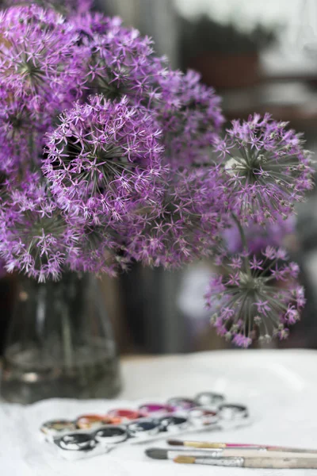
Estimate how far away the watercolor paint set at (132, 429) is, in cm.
97.9
